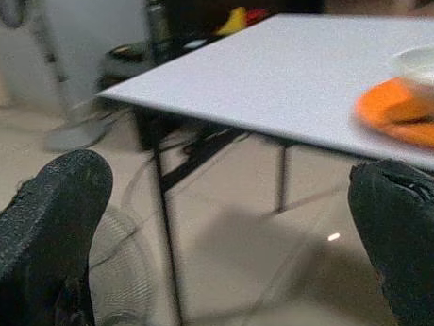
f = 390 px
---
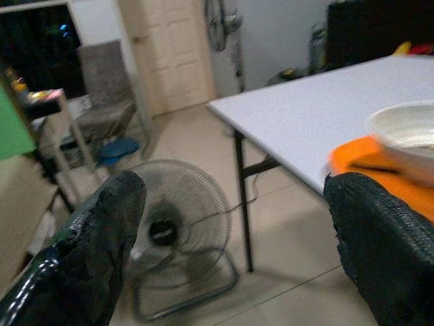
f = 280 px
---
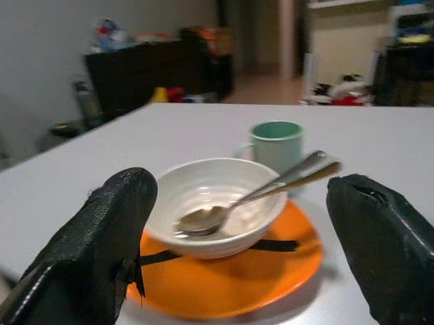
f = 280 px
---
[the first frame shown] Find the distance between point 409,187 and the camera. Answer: 3.1 inches or so.
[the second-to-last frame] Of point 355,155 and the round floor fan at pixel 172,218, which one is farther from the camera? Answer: That's the round floor fan at pixel 172,218.
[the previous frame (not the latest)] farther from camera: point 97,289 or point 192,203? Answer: I'd go with point 192,203.
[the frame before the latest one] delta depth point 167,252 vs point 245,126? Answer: Estimated 11.1 inches.
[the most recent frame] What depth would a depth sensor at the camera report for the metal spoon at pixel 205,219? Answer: Somewhere near 12.1 inches.
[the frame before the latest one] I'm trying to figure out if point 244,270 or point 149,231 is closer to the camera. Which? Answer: Point 149,231 is in front.
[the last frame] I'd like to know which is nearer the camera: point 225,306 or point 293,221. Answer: Point 225,306 is nearer.
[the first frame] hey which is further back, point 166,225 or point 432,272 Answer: It's point 166,225.
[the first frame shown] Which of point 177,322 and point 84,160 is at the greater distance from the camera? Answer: Point 177,322 is more distant.
